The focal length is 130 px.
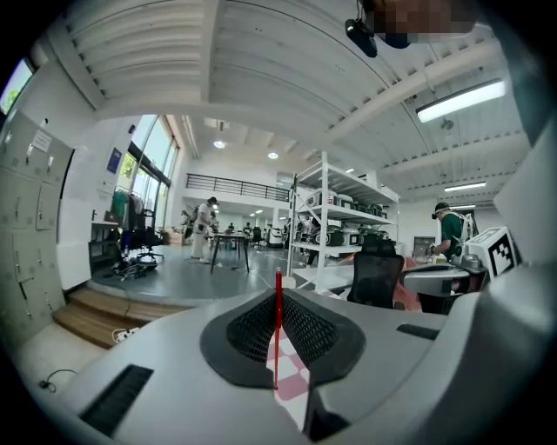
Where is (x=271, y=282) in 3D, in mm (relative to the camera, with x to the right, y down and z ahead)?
(-100, 1027, 2152)

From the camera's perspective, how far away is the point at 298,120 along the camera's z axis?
1.716m

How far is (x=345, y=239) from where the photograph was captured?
1605 mm

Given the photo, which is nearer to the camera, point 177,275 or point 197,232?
point 177,275

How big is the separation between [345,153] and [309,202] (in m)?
1.485

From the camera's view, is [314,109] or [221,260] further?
[221,260]

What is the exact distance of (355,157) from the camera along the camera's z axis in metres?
2.225

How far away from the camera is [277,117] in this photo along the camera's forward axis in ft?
5.214

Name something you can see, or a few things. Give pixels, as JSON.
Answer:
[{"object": "thin red star stick", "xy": [279, 323]}]

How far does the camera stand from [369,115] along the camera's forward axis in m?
1.191

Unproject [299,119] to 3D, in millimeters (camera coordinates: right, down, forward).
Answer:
(344, -1632, 1726)

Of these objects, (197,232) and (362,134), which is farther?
(197,232)

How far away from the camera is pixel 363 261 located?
1233 mm

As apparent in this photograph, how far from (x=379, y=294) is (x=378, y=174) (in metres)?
2.611

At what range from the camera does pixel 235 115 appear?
4.675ft

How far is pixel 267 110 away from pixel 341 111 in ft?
3.484

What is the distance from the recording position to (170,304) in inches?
44.33

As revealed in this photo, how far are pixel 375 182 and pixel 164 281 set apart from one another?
427.1cm
